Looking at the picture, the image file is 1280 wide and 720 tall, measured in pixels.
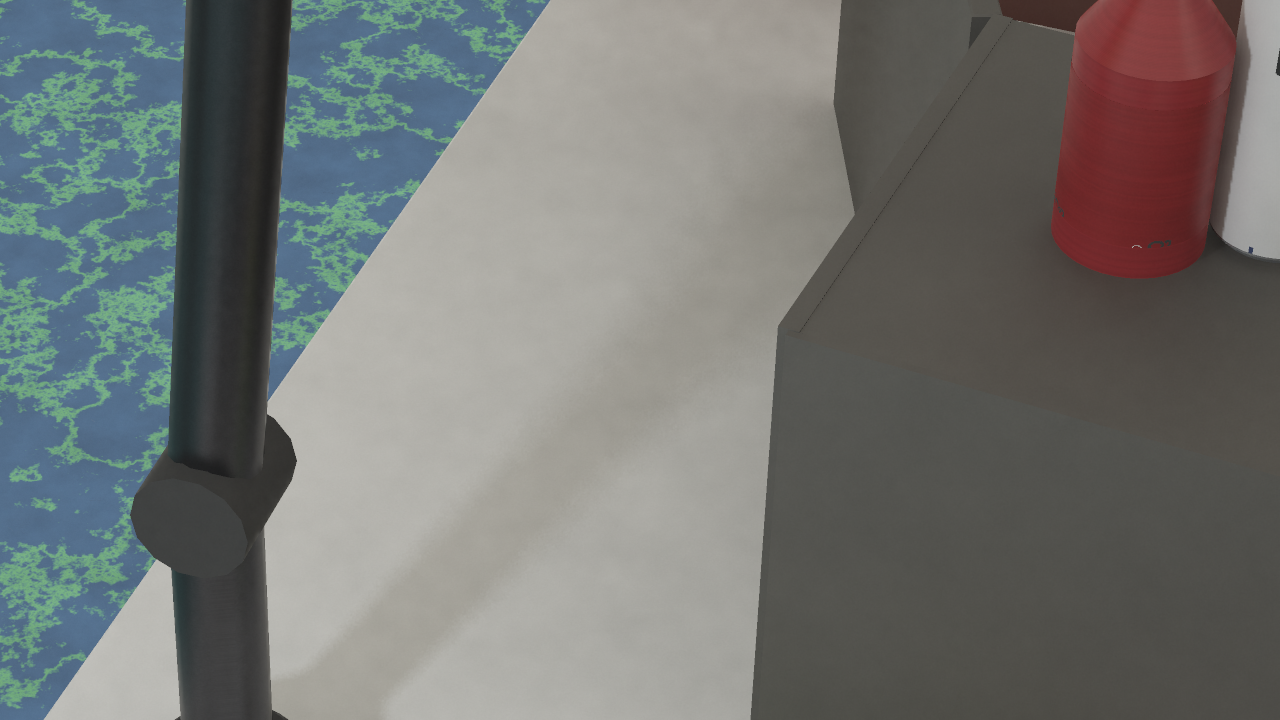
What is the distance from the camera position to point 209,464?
145.4 centimetres

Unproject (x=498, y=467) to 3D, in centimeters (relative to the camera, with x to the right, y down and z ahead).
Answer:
(-7.2, 5.4, 179.7)

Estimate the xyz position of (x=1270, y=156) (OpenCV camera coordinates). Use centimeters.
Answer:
(24.8, -8.0, 139.8)

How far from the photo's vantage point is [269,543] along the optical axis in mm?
1745

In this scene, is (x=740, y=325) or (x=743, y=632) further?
(x=740, y=325)

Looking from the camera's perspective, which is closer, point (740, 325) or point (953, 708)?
point (953, 708)

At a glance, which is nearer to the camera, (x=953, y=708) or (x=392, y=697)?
(x=953, y=708)

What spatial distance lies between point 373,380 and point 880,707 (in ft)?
1.530

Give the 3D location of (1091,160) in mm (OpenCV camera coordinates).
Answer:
(178, -79, 1396)

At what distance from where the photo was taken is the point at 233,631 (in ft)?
4.962

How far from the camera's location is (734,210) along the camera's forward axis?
78.11 inches

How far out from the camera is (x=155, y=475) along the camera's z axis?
1.461 metres

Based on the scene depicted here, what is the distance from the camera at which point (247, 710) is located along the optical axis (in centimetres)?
154.4

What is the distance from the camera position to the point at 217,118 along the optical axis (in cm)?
134.7

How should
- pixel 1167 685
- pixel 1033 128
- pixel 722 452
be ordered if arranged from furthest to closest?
pixel 722 452
pixel 1033 128
pixel 1167 685

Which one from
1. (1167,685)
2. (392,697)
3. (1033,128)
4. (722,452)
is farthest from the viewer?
(722,452)

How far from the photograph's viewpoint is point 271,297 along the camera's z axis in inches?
55.80

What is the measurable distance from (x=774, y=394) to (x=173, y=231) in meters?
1.968

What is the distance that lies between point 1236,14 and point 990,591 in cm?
77.9

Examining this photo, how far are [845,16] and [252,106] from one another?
722 mm

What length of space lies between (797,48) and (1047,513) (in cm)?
78.4

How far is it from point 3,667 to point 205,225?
1.517 m

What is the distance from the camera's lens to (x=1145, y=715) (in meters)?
1.416
